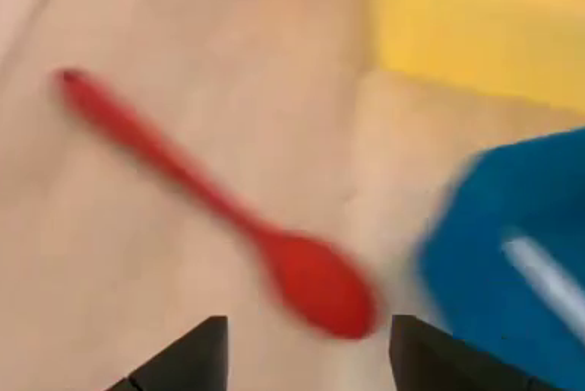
Q: Left/right offset of the slim red plastic spoon at (211, 201) with respect to the end effector?
(1) left 35mm
(2) right 35mm
A: (1)
Q: How far is it, along the gripper's heading, from the fingertips to the slim red plastic spoon at (211, 201)?
(1) 275mm
(2) 69mm
(3) 138mm
(4) 34mm
A: (3)
